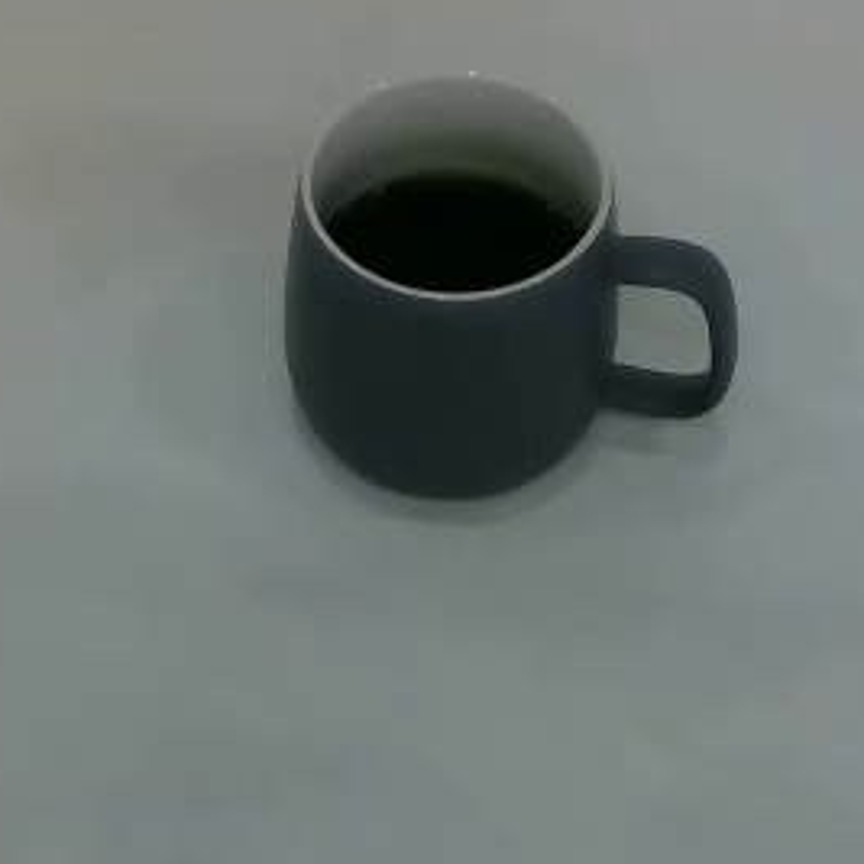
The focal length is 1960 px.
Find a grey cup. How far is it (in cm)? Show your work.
Location: (441, 393)
Edges: (413, 81), (560, 458)
Apparent size = √((560 - 413)² + (458 - 81)²) = 405 px
Real size ≈ 11.1 cm
Depth = focal length × real size / apparent size = 1960 × 11.1 / 405 = 53.7 cm
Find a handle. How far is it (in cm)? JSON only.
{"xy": [687, 270], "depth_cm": 54.6}
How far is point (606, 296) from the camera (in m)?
0.533
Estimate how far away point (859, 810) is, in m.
0.528
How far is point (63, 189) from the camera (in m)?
0.626
